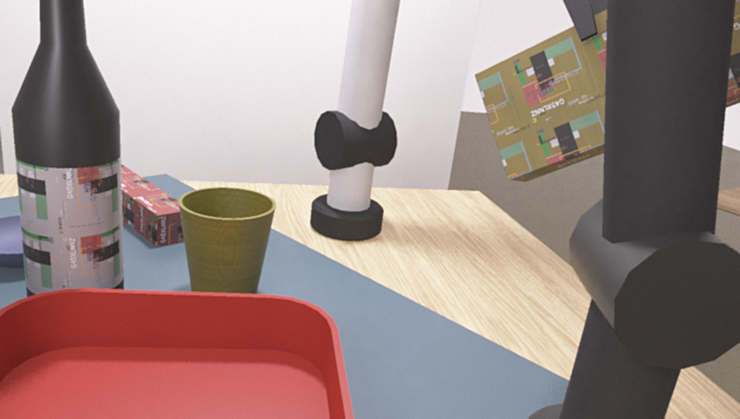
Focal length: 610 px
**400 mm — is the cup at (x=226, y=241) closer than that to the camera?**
no

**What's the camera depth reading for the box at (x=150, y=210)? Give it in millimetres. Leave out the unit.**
686

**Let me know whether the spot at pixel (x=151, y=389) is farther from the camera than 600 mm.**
no

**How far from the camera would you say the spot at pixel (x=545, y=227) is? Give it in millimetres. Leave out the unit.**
2760

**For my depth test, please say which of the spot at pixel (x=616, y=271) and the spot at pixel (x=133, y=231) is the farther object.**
spot at pixel (x=133, y=231)

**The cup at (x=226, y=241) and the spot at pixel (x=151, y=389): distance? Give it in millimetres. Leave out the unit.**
145

